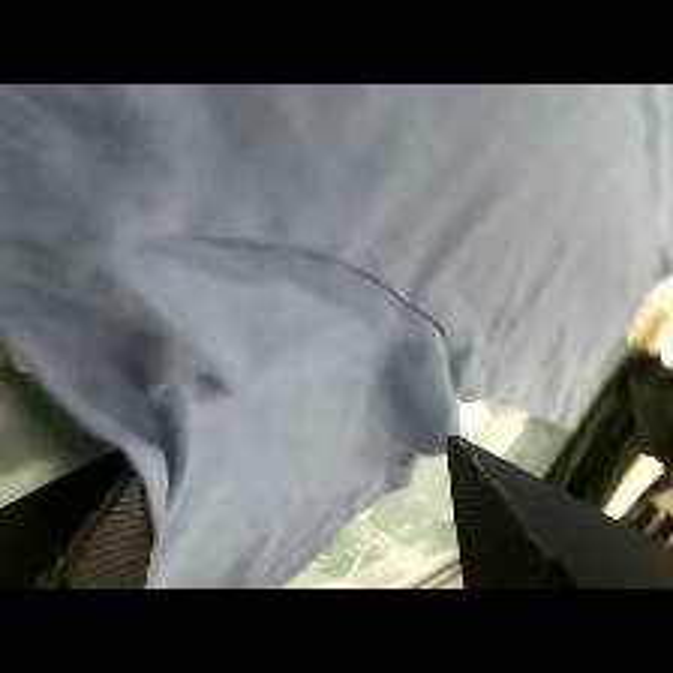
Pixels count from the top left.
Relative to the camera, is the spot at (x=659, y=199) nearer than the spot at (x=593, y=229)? No.
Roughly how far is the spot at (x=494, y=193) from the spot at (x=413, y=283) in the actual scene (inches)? About 1.9 inches.
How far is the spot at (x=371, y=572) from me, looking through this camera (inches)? About 15.5 inches.
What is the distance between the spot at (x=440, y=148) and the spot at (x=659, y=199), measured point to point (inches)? About 11.1 inches.
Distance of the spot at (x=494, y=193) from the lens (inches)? About 10.4 inches.
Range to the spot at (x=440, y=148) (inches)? About 8.7 inches.
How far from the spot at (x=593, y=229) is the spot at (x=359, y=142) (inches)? About 9.1 inches.
